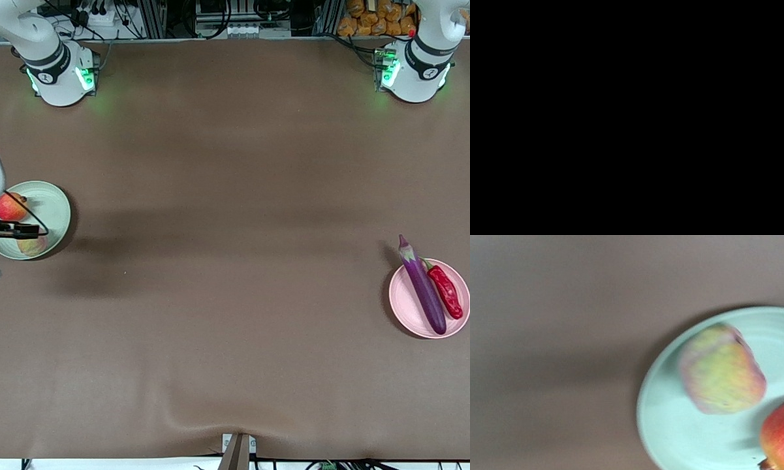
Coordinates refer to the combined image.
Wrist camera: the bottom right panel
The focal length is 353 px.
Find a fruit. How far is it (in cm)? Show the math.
Position in the image: (721, 369)
Edge pixels: (698, 334), (739, 411)
Apparent size = √((739 - 698)² + (411 - 334)²) = 87 px
True size ≈ 7.2 cm
Distance from the camera = focal length × true size / apparent size = 353 × 7.2 / 87 = 29.2 cm
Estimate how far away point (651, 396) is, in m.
0.352
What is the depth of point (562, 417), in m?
0.379
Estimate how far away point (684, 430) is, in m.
0.381
